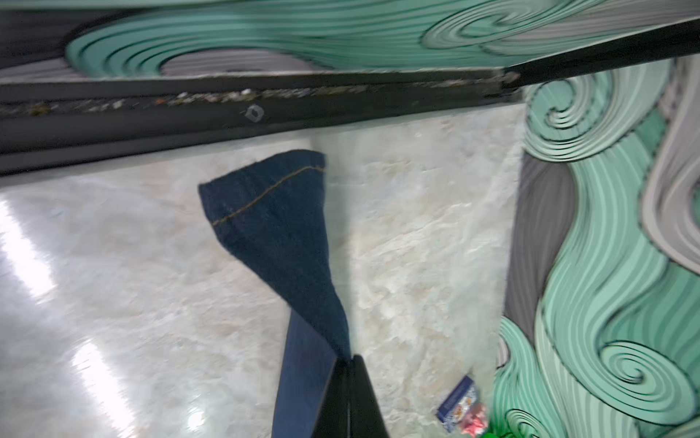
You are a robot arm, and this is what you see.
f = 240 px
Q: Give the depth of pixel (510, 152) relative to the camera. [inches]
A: 15.4 in
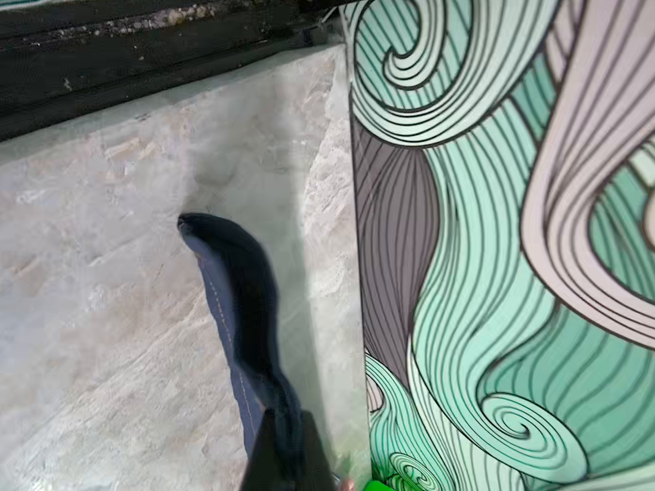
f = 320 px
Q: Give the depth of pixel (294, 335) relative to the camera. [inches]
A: 12.8 in
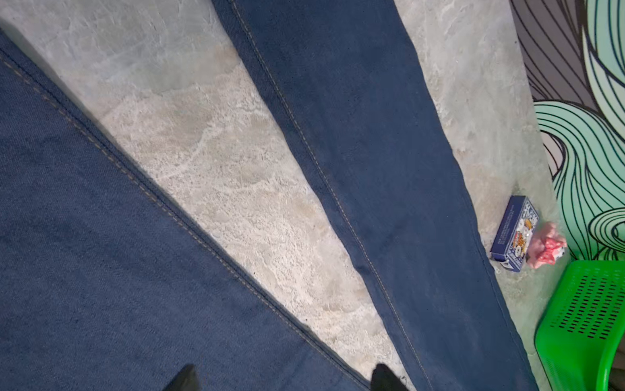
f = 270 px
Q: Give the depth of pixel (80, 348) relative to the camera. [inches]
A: 5.7 in
